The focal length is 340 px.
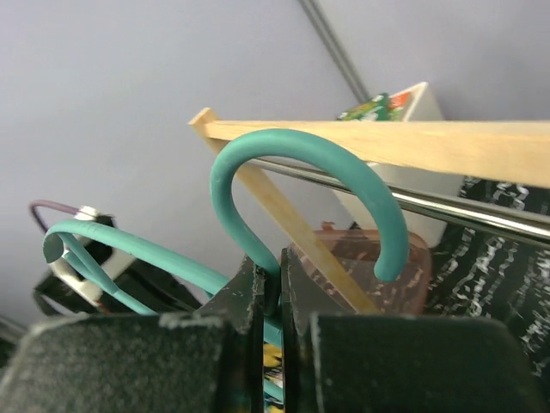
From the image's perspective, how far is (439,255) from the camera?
75.9 centimetres

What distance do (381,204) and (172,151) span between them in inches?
30.90

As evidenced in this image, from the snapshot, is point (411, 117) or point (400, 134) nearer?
point (400, 134)

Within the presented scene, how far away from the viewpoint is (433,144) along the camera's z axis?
0.321ft

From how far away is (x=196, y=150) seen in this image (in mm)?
828

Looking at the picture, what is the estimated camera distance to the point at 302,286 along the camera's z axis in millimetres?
97

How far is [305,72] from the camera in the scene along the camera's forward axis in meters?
0.918

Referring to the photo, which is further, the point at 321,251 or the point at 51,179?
the point at 51,179

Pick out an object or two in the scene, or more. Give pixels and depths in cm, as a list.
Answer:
- wooden rack (387, 142): 11.6 cm
- metal rail (468, 211): 11.2 cm

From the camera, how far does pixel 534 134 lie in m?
0.074

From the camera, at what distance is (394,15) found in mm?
735

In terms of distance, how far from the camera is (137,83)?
0.741 meters

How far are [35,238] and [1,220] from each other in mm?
69

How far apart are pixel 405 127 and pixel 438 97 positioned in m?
0.842

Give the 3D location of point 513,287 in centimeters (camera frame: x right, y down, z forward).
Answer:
(43.5, 14.3, 61.6)

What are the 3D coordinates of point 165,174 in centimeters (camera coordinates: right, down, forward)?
(-27.1, -8.6, 80.6)

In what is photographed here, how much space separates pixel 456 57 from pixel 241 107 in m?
0.502

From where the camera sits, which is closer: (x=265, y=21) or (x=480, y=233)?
(x=480, y=233)
